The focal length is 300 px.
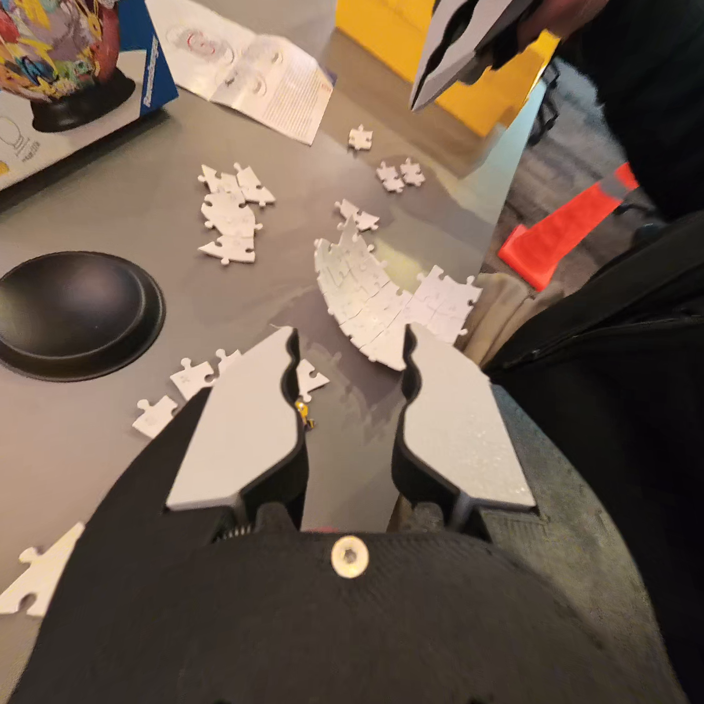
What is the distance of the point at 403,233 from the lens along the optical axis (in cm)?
30.8

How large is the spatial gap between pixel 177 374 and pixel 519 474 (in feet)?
0.64

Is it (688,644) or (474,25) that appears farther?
(474,25)

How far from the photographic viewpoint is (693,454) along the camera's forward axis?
0.484 feet

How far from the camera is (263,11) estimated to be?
377 mm

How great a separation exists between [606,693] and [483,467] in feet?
0.11

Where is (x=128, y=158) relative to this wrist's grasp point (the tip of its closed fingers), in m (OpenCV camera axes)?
(-0.182, -0.146, 0.097)

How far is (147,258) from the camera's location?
0.21 m

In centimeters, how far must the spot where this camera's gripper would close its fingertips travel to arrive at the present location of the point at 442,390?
6.4

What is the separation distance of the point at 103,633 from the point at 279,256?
24.3cm

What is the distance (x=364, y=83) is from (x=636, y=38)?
27.9cm

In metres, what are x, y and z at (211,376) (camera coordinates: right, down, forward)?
(-0.095, 0.017, 0.200)

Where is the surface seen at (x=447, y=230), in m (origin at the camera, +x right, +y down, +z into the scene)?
(0.107, -0.136, 0.332)

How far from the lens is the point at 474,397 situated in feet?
0.28

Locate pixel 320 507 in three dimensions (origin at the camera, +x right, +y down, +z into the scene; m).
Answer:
(-0.020, 0.100, 0.190)

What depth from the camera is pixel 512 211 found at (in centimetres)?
169.6

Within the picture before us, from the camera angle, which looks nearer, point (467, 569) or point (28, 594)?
point (467, 569)

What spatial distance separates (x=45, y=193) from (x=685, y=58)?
53.4cm

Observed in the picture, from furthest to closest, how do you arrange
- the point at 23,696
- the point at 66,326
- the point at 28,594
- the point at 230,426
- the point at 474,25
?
the point at 474,25
the point at 66,326
the point at 28,594
the point at 230,426
the point at 23,696

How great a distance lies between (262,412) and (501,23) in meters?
0.36

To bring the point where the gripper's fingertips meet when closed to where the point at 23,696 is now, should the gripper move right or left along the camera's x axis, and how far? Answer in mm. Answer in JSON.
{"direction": "left", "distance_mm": 44}

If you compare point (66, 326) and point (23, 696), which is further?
point (66, 326)

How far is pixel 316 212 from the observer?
11.08 inches

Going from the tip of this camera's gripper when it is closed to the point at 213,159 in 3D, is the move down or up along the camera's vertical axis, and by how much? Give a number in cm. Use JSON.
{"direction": "up", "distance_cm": 16.4}

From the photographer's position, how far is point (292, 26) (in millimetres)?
386

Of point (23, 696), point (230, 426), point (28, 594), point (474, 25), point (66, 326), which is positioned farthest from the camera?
point (474, 25)

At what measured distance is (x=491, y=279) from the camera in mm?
378
